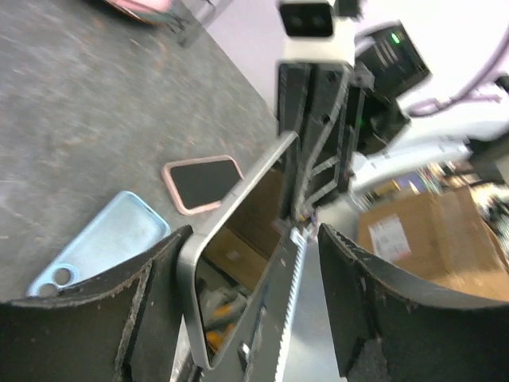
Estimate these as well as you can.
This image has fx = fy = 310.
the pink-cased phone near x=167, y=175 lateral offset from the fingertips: Left 4.8 inches
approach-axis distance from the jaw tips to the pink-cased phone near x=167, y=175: 8.1 inches
